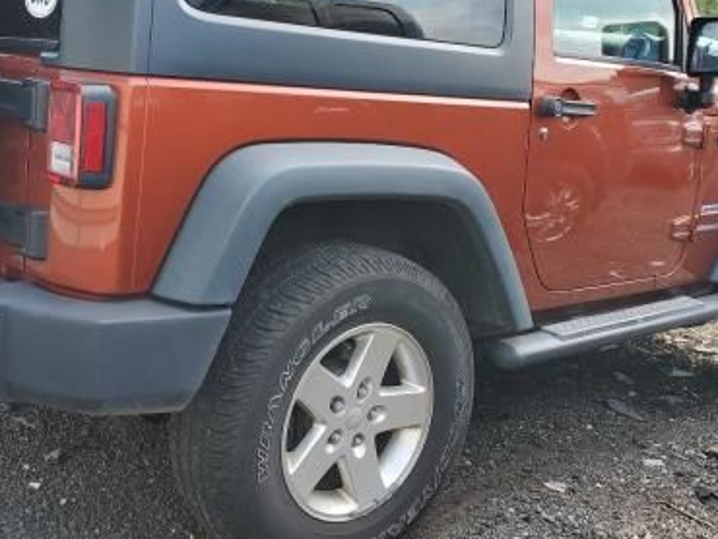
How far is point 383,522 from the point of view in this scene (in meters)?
2.59

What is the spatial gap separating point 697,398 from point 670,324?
854 mm

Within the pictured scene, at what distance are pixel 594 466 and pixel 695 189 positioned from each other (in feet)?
3.76

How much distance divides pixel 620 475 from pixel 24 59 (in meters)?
2.36

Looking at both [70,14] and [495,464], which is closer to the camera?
[70,14]

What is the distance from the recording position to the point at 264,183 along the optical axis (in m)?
2.14

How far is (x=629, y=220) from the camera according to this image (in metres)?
3.36

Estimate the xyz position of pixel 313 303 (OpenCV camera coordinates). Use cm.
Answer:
(-11, 8, 229)

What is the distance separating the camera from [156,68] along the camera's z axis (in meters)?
2.04

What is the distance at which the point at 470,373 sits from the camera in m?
2.73

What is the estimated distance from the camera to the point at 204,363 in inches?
84.6

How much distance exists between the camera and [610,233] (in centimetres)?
329

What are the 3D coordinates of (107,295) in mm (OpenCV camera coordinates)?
(-572, 59, 2100)

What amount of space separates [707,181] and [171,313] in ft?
8.02

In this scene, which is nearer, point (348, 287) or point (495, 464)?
point (348, 287)

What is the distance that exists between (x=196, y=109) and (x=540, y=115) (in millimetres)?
1260

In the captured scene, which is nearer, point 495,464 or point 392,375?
point 392,375

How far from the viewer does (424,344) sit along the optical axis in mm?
2591

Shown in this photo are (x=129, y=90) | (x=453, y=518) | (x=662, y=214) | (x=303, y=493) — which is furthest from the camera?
(x=662, y=214)

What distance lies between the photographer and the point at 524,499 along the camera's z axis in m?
3.06

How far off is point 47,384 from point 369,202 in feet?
3.31

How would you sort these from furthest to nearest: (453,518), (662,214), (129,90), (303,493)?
(662,214) → (453,518) → (303,493) → (129,90)

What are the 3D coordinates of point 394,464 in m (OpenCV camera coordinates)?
(0.10, 0.54, 2.63)
